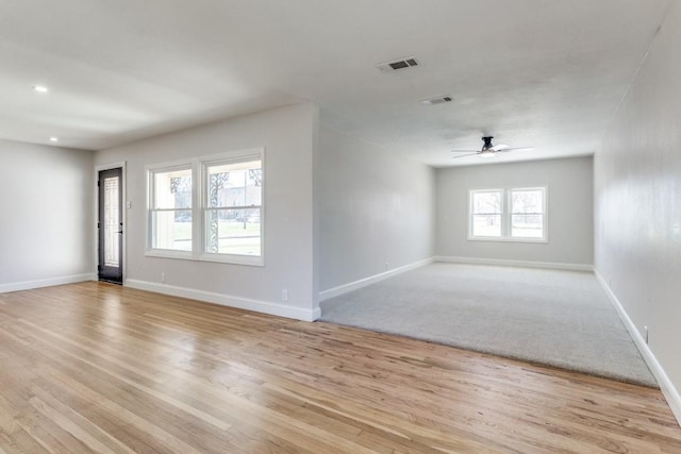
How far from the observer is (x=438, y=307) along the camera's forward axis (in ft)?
15.4

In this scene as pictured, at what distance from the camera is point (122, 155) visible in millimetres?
6324

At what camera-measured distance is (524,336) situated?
11.7 ft

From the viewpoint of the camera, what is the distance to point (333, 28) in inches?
99.3

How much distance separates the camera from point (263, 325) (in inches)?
156

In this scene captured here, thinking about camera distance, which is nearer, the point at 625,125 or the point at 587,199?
the point at 625,125

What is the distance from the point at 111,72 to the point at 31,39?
0.66 metres

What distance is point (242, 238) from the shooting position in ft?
16.2

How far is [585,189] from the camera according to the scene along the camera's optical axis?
7.85 meters

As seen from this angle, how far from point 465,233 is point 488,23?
7448 mm

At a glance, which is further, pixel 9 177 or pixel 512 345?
pixel 9 177

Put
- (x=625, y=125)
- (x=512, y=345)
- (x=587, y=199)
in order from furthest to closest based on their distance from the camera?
(x=587, y=199), (x=625, y=125), (x=512, y=345)

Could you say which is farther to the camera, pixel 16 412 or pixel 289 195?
pixel 289 195

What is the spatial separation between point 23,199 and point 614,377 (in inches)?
333

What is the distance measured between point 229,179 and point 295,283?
74.6 inches

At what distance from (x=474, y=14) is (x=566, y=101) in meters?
2.48

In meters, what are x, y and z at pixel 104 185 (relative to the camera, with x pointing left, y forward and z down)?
(4.58, 6.77, -0.81)

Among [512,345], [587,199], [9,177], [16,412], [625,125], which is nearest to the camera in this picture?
[16,412]

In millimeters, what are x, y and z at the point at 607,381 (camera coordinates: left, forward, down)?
(-2025, 2646, 1172)

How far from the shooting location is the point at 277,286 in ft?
14.6

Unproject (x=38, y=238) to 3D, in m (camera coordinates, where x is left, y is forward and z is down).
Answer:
(5.38, 6.21, 0.21)

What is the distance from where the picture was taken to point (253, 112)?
4523 millimetres

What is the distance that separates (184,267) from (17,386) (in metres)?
2.90
